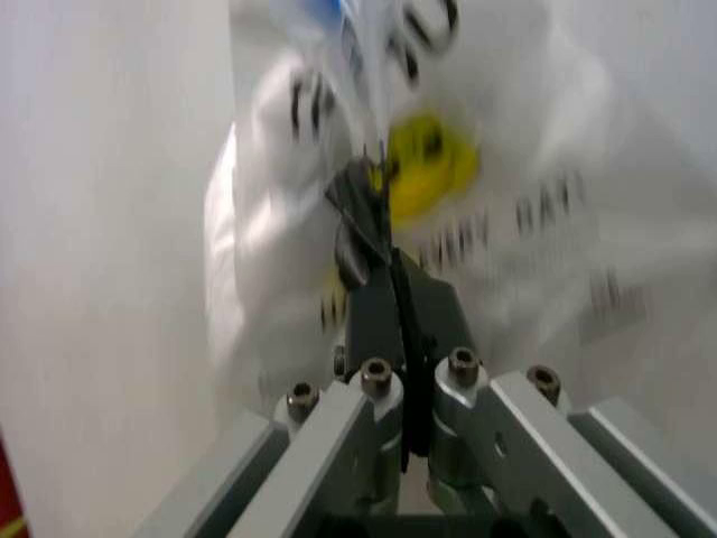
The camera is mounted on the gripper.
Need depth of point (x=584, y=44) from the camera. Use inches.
About 10.0 inches from the camera.
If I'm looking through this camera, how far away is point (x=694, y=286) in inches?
About 9.4 inches.
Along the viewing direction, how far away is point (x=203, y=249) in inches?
Close to 15.3 inches.
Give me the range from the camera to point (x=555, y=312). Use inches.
Looks like 10.0 inches.
